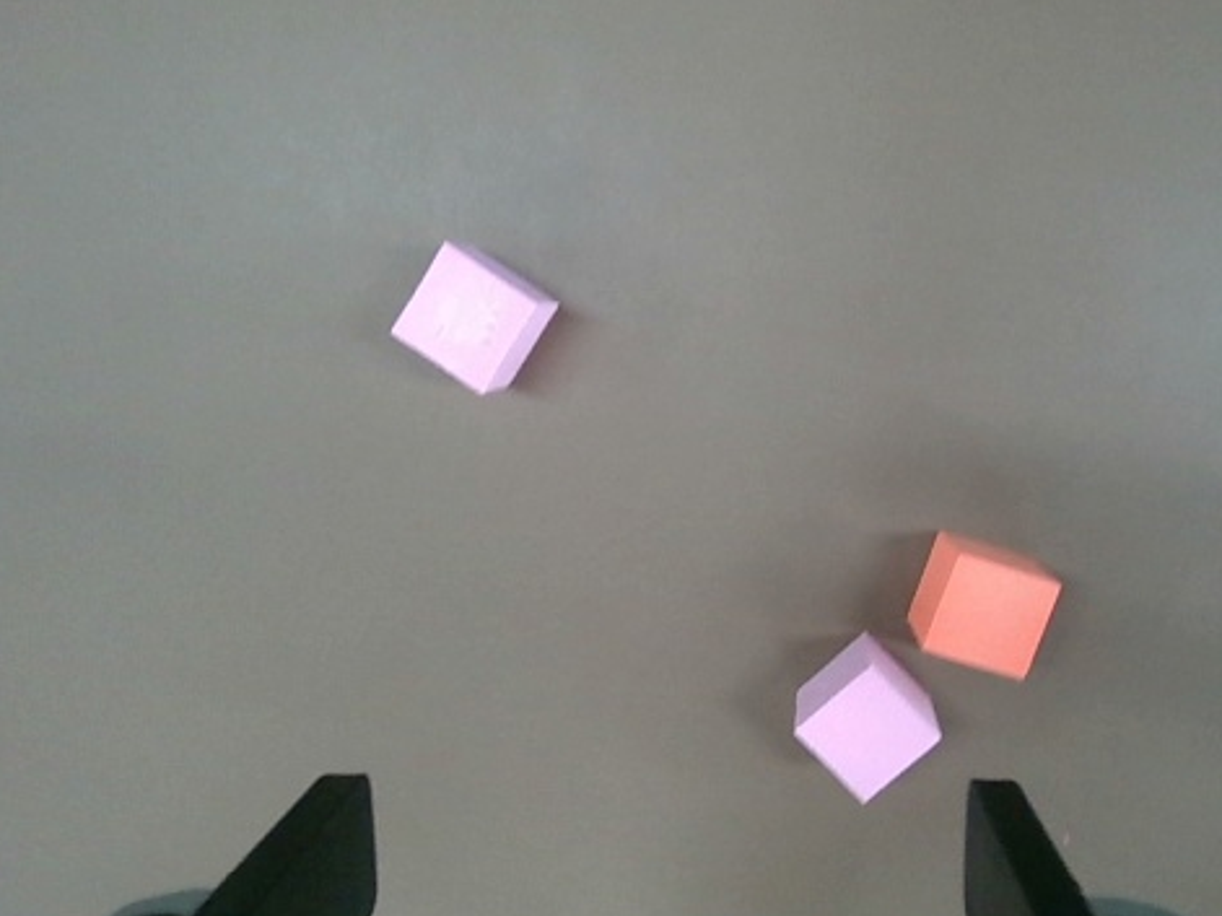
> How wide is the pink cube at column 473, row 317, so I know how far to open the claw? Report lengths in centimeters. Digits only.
7.0
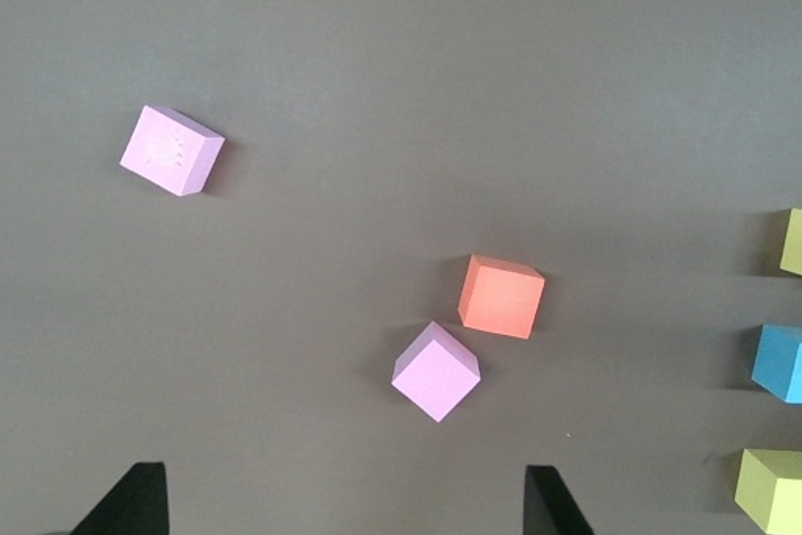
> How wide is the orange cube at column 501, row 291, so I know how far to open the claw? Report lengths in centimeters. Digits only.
7.0
